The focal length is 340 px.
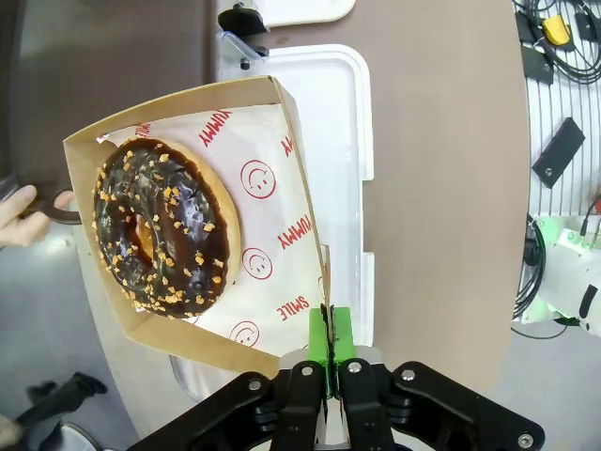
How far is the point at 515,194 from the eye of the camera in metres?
0.43

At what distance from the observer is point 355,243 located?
46.6 cm

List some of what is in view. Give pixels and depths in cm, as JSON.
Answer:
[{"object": "chocolate nut-topped donut", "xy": [161, 228], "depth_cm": 14.2}, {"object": "kraft box", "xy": [273, 123], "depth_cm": 15.4}]

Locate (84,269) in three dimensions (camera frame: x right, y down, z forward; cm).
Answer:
(-116.7, 21.3, 158.5)

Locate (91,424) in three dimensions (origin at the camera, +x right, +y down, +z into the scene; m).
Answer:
(-1.570, 1.468, 1.930)

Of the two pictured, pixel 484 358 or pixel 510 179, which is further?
pixel 484 358

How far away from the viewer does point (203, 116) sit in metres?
0.16

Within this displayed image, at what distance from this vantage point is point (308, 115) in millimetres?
434

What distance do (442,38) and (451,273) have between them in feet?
1.12

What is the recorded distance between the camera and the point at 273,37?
419 mm

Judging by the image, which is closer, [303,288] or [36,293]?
[303,288]

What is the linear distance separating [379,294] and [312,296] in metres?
0.34

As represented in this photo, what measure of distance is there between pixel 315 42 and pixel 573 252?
1.922ft

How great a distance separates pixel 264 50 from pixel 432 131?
0.811 ft

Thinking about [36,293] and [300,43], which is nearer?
[300,43]

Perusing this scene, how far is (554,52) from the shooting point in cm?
46.2

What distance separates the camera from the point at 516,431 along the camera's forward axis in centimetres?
6.4

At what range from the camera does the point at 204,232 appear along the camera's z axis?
14.3 centimetres
